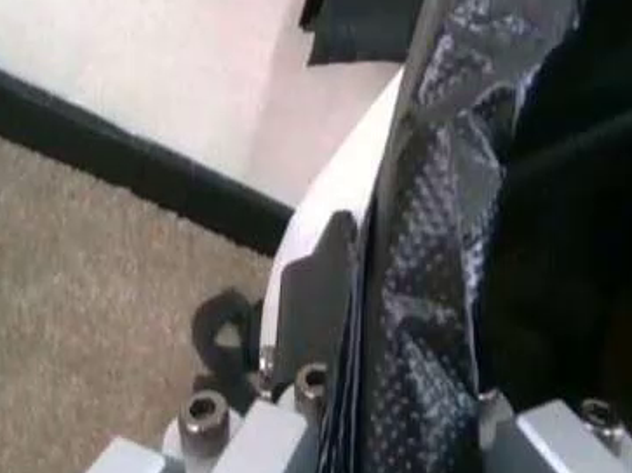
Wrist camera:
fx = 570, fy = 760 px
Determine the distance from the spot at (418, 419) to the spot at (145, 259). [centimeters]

~43 centimeters

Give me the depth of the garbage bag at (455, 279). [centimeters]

~9 centimeters

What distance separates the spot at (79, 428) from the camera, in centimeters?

~39 centimeters

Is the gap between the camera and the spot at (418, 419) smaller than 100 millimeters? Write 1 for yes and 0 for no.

1

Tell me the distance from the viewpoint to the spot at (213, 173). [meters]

~0.49 meters

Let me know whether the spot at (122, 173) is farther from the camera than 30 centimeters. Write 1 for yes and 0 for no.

1

